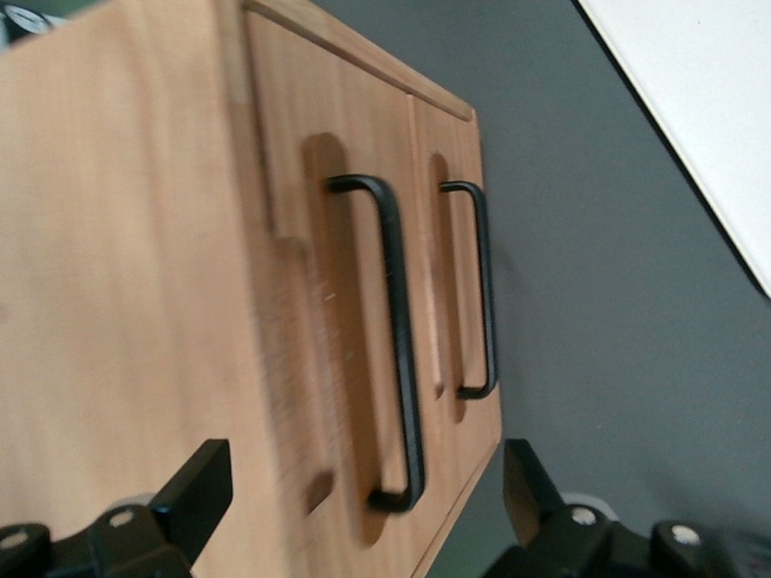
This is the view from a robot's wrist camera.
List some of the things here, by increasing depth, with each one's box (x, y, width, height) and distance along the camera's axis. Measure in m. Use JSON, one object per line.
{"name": "wooden cabinet", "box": [0, 0, 500, 578], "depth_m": 0.169}
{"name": "white board", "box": [579, 0, 192, 296], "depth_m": 0.362}

